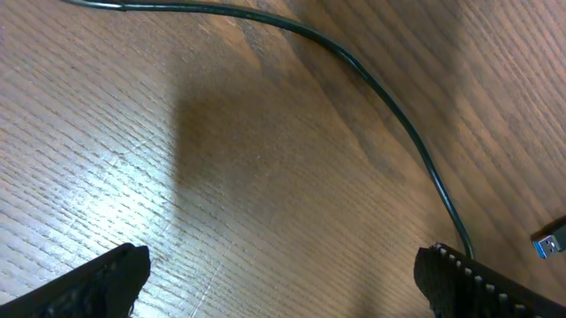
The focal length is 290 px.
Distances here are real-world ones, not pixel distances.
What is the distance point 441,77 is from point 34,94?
205mm

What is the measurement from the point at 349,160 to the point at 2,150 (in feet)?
0.542

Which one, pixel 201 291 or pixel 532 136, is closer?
pixel 201 291

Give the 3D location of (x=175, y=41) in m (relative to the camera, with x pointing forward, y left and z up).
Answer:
(0.133, 0.051, 0.055)

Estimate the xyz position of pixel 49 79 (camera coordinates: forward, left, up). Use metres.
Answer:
(0.125, 0.104, 0.035)

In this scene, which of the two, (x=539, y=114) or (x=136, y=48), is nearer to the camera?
(x=136, y=48)

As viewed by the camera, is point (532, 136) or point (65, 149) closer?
point (65, 149)

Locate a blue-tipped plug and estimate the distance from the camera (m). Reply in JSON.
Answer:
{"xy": [551, 243], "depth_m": 0.204}

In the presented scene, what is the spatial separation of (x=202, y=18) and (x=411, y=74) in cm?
11.5

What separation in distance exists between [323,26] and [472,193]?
0.141m

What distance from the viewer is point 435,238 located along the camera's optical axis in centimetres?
18.5

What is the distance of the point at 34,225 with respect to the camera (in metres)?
0.134

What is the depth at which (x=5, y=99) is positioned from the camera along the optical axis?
123mm

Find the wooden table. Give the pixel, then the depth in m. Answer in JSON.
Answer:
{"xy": [203, 177], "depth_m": 0.146}

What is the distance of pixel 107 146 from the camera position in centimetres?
13.4

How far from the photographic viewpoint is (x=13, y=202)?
0.130 meters

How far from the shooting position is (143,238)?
0.145 metres

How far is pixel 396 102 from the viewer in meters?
0.162

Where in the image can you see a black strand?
(388, 101)

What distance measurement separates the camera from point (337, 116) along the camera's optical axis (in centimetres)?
15.6
